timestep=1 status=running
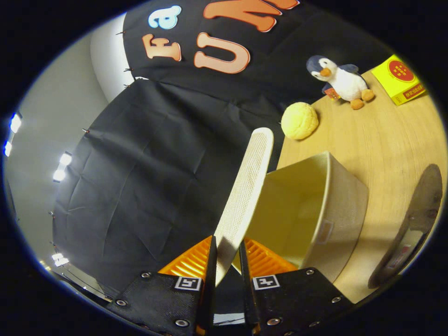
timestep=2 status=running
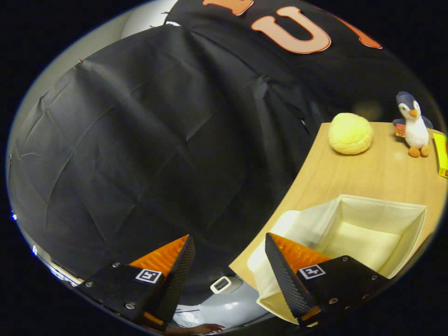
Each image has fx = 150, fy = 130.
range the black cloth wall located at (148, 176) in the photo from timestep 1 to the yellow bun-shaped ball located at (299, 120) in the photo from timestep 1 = 0.886 m
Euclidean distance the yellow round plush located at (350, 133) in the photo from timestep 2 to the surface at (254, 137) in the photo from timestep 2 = 0.503 m
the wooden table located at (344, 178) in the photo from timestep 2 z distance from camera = 0.379 m
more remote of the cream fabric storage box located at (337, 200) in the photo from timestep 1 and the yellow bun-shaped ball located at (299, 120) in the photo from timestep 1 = the yellow bun-shaped ball
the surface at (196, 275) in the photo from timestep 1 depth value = 0.077 m
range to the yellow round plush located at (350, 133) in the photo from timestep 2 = 0.352 m
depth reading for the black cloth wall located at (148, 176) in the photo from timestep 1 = 0.879 m
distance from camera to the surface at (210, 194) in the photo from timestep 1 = 0.921 m
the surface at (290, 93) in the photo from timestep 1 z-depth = 0.723 m
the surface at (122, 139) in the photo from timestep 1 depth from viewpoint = 0.903 m
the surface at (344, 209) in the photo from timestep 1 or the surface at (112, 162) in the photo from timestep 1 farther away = the surface at (112, 162) in the photo from timestep 1
